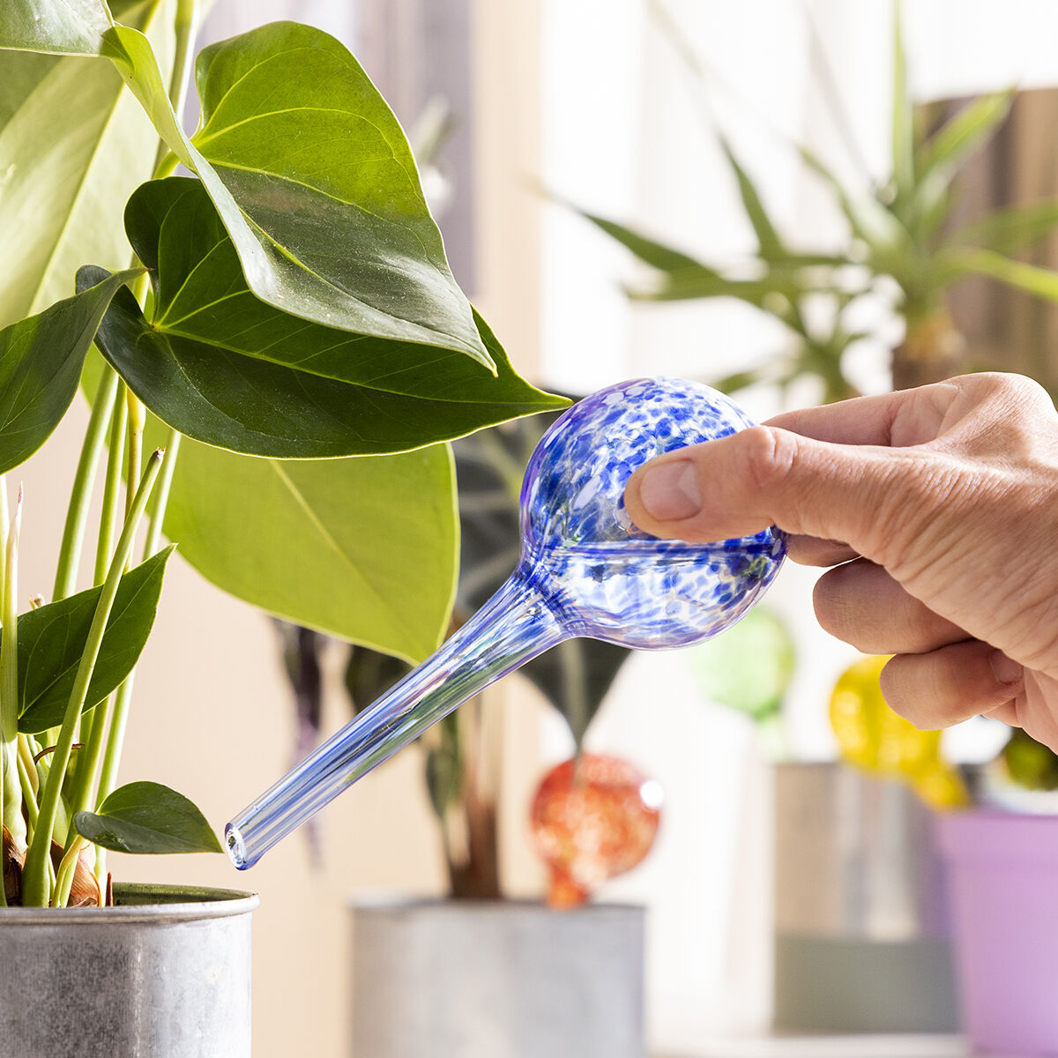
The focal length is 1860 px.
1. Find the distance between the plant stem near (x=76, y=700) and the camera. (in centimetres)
Somewhere near 45.5 cm.
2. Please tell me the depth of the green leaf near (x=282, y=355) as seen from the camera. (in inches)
Somewhere near 17.9 in.
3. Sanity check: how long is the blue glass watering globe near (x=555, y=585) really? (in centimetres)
Around 17.3 cm long.
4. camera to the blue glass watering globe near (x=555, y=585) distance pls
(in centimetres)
Maybe 47.4 cm.
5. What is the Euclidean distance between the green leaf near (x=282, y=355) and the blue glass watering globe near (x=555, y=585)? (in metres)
0.090 m
